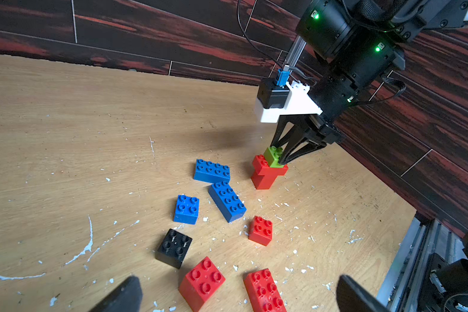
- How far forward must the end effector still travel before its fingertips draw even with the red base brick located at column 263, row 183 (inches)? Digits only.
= 10.5
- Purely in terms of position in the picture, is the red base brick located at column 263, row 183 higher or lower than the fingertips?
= higher
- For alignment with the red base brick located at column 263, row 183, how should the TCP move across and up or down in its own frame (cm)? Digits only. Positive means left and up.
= -6.1, -10.5
